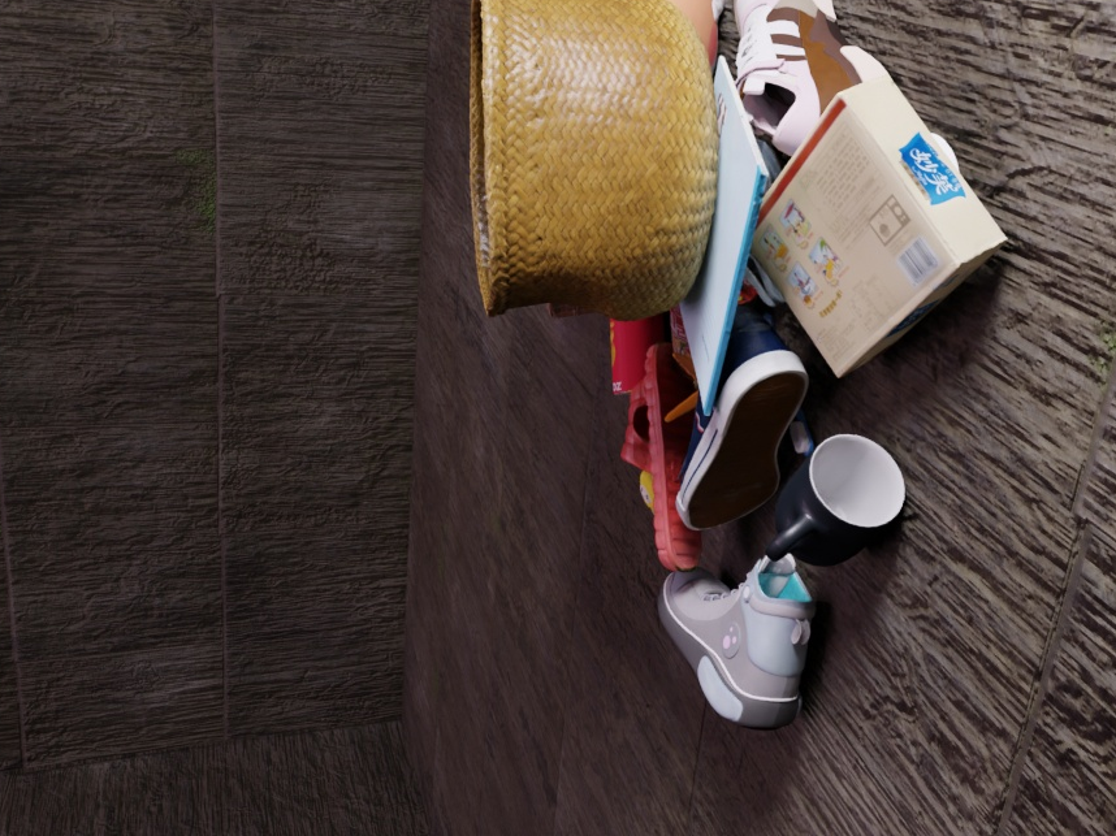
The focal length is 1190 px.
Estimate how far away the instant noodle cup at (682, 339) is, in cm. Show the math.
Edges: (746, 279), (678, 365)
True size across the view ~ 11.4 cm
Size in pixels = sqrt((746 - 678)**2 + (365 - 279)**2) = 110 px
Depth = focal length * true size / size in pixels = 1190 * 11.4 / 110 = 123.3 cm
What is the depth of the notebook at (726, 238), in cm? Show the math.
Edges: (744, 111), (699, 414)
True size across the view ~ 26.3 cm
Size in pixels = sqrt((744 - 699)**2 + (414 - 111)**2) = 306 px
Depth = focal length * true size / size in pixels = 1190 * 26.3 / 306 = 102.3 cm
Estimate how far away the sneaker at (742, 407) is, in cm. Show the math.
Edges: (765, 310), (689, 528)
True size across the view ~ 22.4 cm
Size in pixels = sqrt((765 - 689)**2 + (528 - 310)**2) = 231 px
Depth = focal length * true size / size in pixels = 1190 * 22.4 / 231 = 115.4 cm
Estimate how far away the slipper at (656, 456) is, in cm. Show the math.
Edges: (652, 346), (671, 571)
True size across the view ~ 23.9 cm
Size in pixels = sqrt((671 - 652)**2 + (571 - 346)**2) = 226 px
Depth = focal length * true size / size in pixels = 1190 * 23.9 / 226 = 125.8 cm
